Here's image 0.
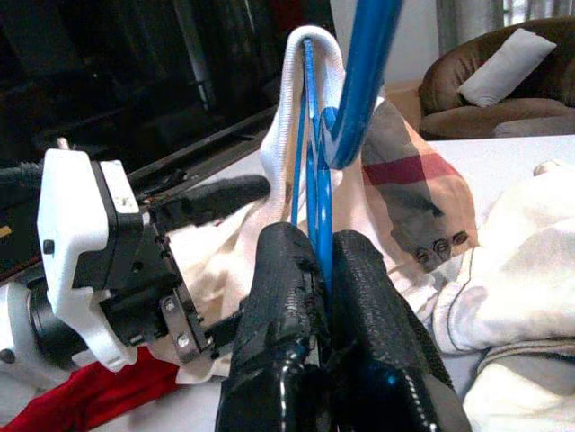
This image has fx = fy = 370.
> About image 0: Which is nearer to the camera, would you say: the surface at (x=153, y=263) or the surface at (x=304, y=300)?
the surface at (x=304, y=300)
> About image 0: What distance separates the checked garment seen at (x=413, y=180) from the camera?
24.5cm
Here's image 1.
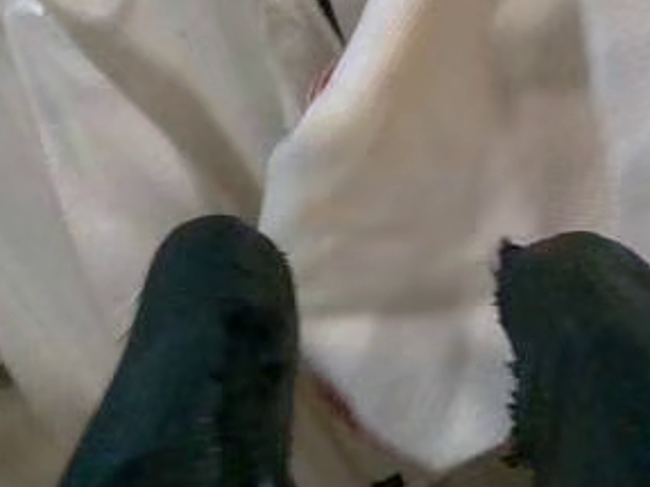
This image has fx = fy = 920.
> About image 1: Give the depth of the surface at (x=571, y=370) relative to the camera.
7.8cm
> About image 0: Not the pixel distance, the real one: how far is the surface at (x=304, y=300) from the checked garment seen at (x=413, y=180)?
20.4cm
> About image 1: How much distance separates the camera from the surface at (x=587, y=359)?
7.7cm
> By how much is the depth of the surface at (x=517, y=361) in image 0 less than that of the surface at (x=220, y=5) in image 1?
31.0cm
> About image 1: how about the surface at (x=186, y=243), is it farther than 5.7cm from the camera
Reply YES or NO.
YES
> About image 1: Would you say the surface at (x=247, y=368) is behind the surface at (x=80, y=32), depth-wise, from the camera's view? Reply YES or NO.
NO
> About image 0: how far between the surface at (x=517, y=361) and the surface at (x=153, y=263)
22.0cm
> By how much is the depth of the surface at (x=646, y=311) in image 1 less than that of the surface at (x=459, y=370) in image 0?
17.4cm
